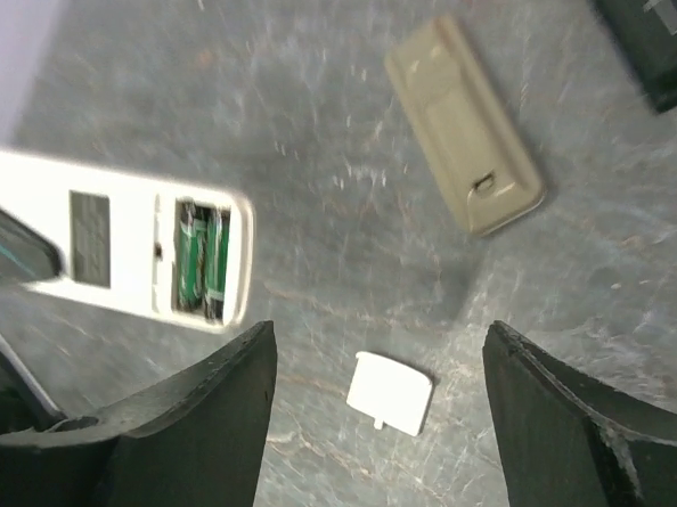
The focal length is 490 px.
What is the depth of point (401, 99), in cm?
28.9
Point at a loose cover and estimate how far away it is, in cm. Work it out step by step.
Pixel: (389, 393)
Edges: (379, 429), (398, 360)
Span in pixels = √((398 − 379)² + (429 − 360)²) = 72 px
Real span ≈ 4.1 cm
Depth = focal length × real span ÷ span in pixels = 490 × 4.1 ÷ 72 = 27.9 cm
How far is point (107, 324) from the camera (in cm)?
42.0
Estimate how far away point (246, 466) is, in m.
0.115
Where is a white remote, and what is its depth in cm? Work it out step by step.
Pixel: (87, 239)
Edges: (67, 298), (95, 166)
Span in pixels = √((95 − 67)² + (298 − 166)²) = 135 px
Real span ≈ 5.3 cm
Depth = focal length × real span ÷ span in pixels = 490 × 5.3 ÷ 135 = 19.2 cm
